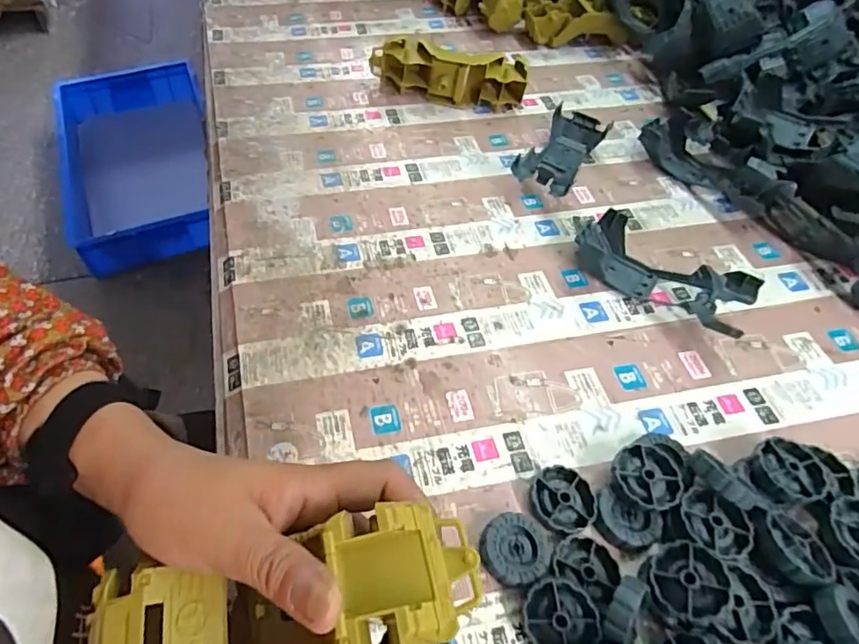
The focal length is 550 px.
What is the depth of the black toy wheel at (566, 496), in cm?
34.7
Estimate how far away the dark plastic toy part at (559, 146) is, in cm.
55.6
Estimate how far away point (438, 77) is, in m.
0.601
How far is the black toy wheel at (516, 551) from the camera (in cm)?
33.0
